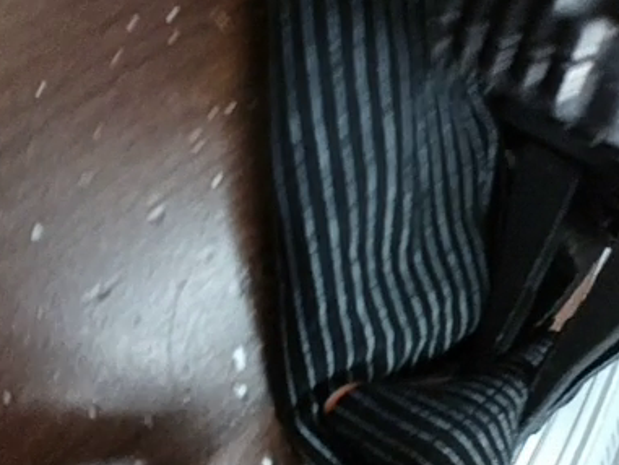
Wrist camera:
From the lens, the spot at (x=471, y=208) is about 0.137 m away.
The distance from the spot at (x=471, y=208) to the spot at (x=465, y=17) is 0.078 m.
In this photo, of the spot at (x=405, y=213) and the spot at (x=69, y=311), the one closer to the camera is the spot at (x=69, y=311).
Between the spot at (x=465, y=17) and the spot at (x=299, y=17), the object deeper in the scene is the spot at (x=299, y=17).
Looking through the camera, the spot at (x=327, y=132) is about 0.116 m away.
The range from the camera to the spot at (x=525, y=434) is 0.127 m.
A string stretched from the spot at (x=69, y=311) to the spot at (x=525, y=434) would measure 0.112 m.
